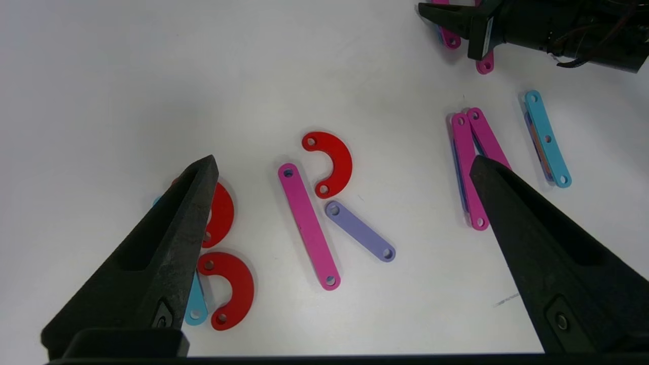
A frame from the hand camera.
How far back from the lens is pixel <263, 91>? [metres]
0.34

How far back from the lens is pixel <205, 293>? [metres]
0.31

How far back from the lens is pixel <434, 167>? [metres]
0.36

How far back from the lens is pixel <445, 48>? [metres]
0.38

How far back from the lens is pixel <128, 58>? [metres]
0.32

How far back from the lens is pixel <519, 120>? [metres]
0.38

